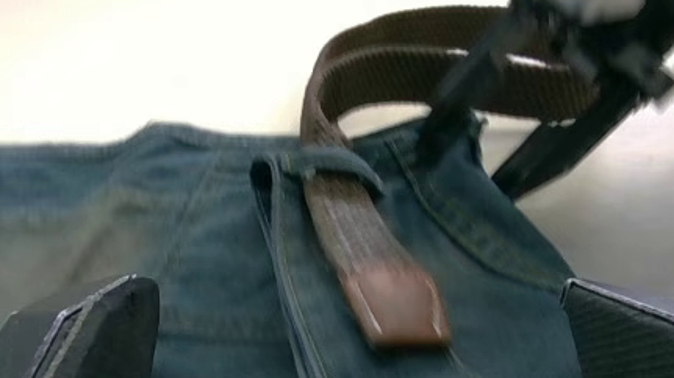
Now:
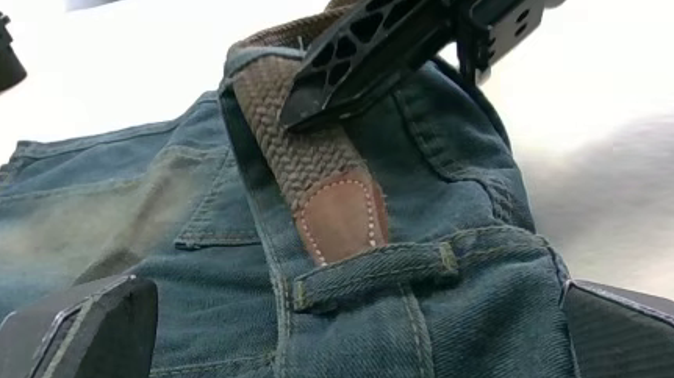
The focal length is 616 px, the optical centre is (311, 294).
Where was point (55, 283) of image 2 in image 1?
out of view
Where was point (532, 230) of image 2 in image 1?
out of view
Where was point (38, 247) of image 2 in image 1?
out of view
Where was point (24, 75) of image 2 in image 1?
out of view
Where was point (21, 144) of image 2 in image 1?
out of view
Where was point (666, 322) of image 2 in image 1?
on the gripper
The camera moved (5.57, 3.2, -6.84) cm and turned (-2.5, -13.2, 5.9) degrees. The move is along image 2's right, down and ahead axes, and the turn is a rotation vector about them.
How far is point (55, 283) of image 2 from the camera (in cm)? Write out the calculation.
Match in image 1: out of view, so can't triangulate
Estimated depth ~ 32.9 cm
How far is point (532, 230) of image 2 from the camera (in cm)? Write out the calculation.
Match in image 1: out of view, so can't triangulate
Estimated depth ~ 23.4 cm
